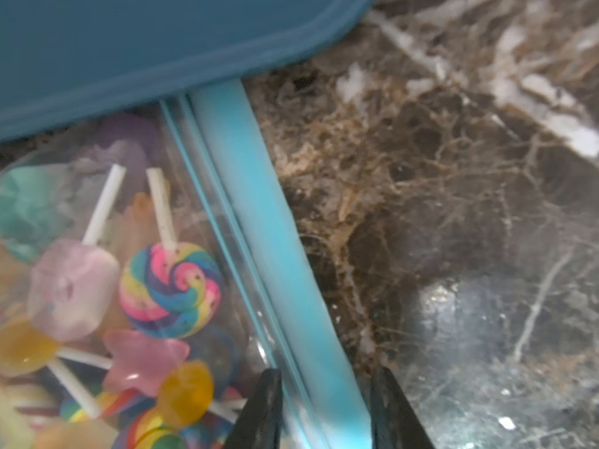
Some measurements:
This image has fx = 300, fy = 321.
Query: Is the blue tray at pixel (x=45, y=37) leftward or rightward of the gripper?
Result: left
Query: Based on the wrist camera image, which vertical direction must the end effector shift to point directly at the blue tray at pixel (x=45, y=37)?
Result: up
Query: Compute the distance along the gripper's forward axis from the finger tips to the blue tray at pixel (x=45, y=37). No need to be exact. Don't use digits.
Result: three centimetres
